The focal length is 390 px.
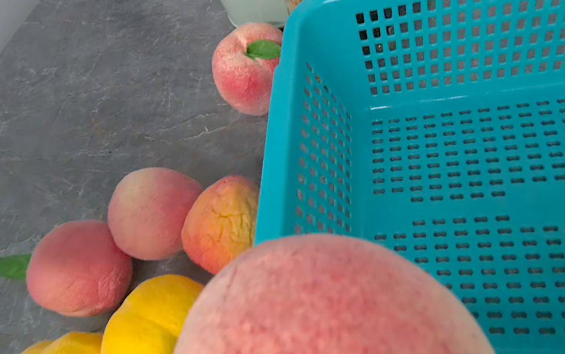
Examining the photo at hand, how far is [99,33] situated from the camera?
55.5 centimetres

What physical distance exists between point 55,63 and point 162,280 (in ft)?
1.33

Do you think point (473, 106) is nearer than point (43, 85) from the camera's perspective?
Yes

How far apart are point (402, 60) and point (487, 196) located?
12.1cm

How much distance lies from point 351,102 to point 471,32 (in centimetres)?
10.9

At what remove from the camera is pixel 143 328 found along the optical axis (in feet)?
0.87

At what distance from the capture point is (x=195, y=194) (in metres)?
0.33

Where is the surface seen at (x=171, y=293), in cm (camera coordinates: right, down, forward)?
(-7.4, 7.4, 28.1)

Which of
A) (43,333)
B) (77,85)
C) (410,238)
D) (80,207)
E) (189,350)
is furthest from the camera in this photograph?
(77,85)

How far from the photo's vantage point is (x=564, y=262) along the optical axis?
0.24m

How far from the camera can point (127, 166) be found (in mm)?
433

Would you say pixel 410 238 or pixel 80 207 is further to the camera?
pixel 80 207

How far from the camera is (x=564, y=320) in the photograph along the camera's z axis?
0.759 feet

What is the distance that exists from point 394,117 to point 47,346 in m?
0.31

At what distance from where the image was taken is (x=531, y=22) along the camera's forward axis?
25.8cm

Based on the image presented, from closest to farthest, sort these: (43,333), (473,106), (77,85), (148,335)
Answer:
(148,335) → (473,106) → (43,333) → (77,85)

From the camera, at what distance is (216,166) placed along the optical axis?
1.279 feet

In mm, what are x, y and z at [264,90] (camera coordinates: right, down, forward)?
(-14, -72, 344)

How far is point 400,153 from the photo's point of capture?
319 millimetres

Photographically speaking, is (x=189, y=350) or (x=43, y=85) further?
(x=43, y=85)

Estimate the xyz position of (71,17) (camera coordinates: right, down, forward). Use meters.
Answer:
(-0.302, -0.218, 0.596)

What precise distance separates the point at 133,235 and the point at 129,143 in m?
0.16

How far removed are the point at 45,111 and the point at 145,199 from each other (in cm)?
29.5
